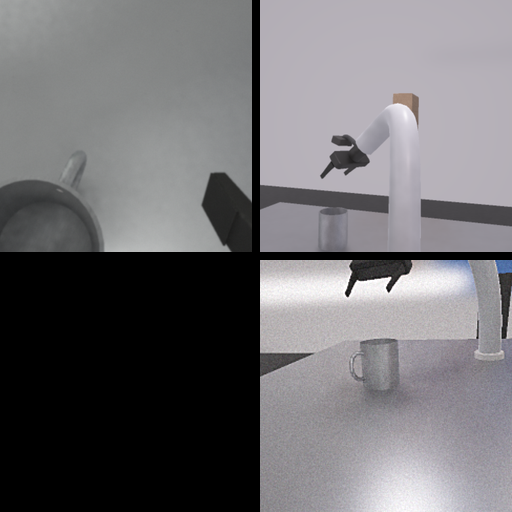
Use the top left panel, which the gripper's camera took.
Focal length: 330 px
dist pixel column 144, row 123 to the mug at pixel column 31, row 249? 166mm
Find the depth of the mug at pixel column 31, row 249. 281mm
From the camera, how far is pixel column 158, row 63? 374mm
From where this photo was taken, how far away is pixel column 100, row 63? 365mm
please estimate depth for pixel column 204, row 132 352mm
